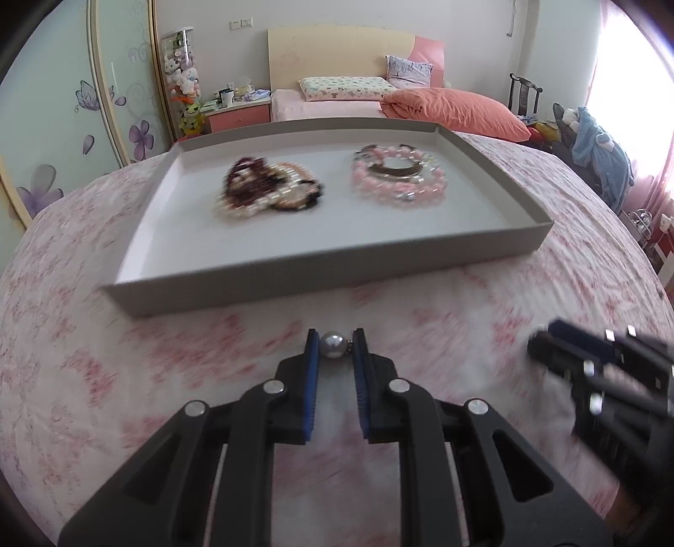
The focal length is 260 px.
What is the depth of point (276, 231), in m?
0.178
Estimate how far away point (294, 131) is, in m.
0.254
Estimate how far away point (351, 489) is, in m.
0.083
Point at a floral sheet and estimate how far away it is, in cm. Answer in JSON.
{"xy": [127, 379], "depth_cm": 10.3}
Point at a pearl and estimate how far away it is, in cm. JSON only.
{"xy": [333, 345], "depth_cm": 11.9}
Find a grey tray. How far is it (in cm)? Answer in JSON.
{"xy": [295, 274], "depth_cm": 12.8}
